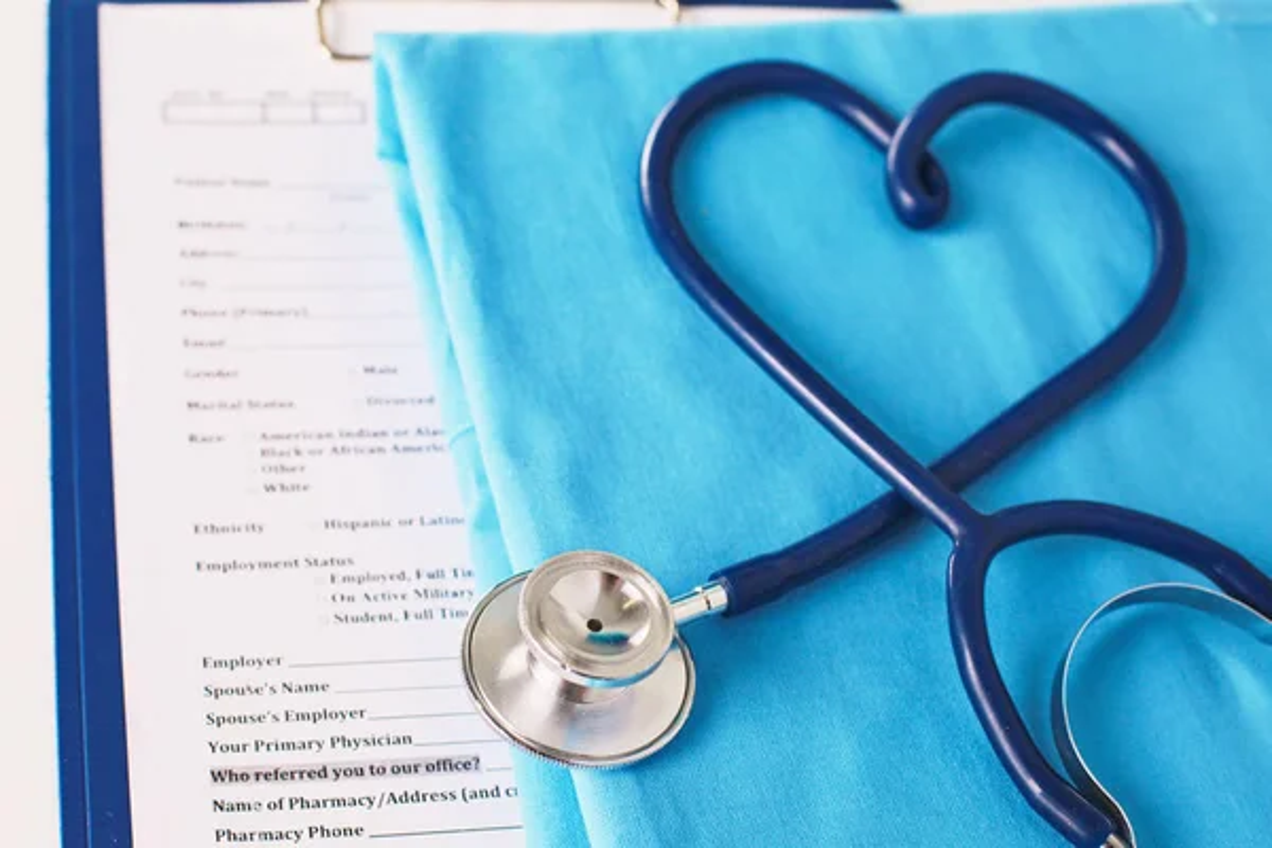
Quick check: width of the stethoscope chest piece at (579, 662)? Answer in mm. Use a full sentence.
Side to side, the width of the stethoscope chest piece at (579, 662) is about 45 millimeters.

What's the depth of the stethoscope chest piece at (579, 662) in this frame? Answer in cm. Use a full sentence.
The stethoscope chest piece at (579, 662) sits 41.8 centimeters from the camera.

